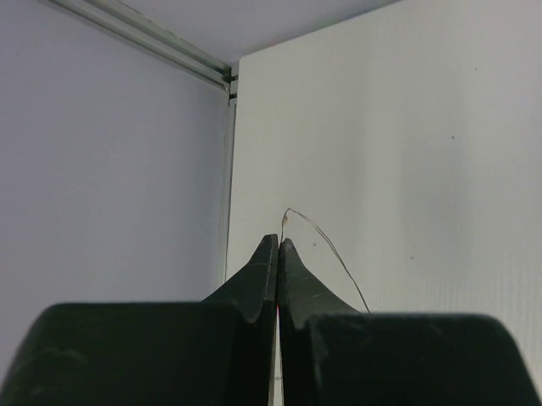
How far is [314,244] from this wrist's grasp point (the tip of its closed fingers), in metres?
0.252

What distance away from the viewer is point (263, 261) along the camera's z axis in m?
0.110

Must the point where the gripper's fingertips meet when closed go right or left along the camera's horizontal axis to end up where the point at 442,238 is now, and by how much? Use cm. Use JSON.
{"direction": "right", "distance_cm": 15.8}

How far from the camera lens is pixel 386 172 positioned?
350mm

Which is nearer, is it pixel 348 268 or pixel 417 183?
pixel 417 183

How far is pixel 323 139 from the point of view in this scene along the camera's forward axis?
15.78 inches

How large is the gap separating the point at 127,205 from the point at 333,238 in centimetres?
27.2

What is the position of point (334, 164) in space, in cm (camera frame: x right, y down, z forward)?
(6.9, -4.6, 38.9)

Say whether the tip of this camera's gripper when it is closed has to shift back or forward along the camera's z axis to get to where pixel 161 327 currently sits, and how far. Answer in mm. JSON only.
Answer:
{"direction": "back", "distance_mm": 117}

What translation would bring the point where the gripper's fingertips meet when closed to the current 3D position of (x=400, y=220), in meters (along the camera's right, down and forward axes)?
(0.127, -0.002, 0.188)

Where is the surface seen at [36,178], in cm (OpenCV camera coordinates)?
(-26.0, -2.7, 35.6)

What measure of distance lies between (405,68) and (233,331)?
0.376m

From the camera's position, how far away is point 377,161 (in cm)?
35.8

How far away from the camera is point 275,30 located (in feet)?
1.450

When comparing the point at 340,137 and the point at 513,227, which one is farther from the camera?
the point at 340,137

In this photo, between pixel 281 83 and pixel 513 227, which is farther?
pixel 281 83

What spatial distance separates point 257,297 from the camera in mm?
81

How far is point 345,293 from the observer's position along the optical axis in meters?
0.366

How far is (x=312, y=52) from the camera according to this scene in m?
0.422

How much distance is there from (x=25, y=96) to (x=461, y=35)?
45.0 centimetres

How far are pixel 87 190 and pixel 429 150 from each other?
389mm

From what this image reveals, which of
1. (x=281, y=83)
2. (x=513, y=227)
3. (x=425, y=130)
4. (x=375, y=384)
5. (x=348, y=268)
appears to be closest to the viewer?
(x=375, y=384)

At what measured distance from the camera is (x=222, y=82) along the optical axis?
1.802 feet

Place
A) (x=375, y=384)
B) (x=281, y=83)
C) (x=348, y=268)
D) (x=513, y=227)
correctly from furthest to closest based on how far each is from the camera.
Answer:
1. (x=281, y=83)
2. (x=348, y=268)
3. (x=513, y=227)
4. (x=375, y=384)

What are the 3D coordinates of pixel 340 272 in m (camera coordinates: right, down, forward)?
(0.074, 0.078, 0.372)

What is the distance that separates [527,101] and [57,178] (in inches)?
18.77

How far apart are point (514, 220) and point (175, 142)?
0.429 m
